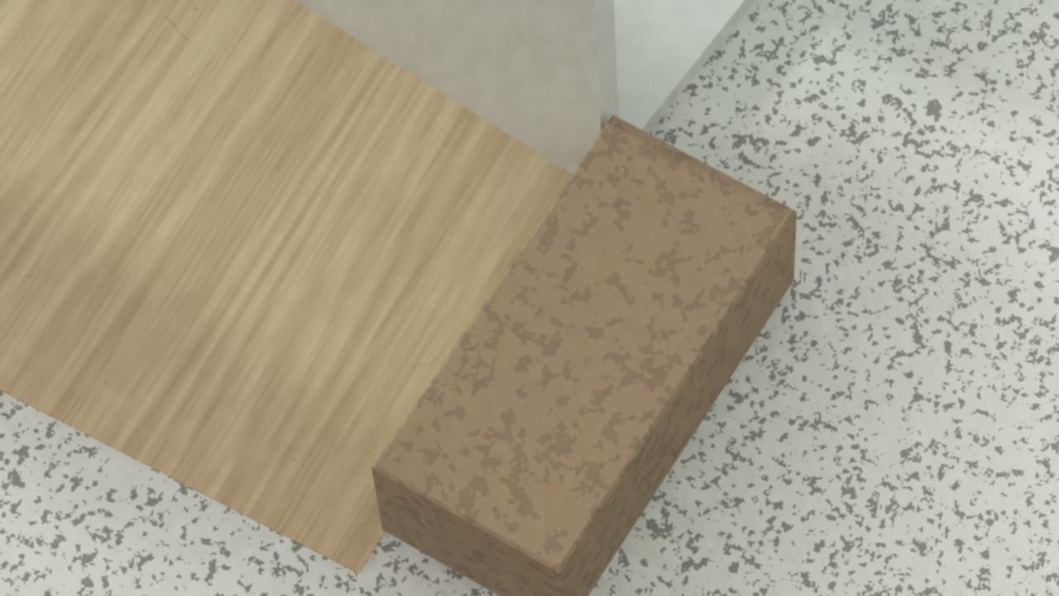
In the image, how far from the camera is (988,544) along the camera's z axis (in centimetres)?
94.4

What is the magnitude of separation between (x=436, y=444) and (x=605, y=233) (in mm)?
62

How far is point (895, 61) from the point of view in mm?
998

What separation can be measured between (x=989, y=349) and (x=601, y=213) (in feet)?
0.318

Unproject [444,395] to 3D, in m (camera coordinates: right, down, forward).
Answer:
(-0.019, 0.021, 0.924)

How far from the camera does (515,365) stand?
92.7cm

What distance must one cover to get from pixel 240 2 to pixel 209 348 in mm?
91

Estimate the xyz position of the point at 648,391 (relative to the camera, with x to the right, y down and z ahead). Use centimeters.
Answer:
(2.6, 2.0, 92.3)

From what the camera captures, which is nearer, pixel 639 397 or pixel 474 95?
pixel 639 397

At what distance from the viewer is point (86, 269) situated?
0.982 meters

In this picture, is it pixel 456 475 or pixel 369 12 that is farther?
pixel 369 12

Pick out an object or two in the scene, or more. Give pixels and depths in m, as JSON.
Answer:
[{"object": "box", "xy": [587, 368], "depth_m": 0.926}]

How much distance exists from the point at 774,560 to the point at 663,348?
5.7 cm

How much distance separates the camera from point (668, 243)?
93.8cm

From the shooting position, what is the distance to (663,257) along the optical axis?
0.937m

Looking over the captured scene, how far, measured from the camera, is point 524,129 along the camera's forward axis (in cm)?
98.4

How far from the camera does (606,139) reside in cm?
95.0
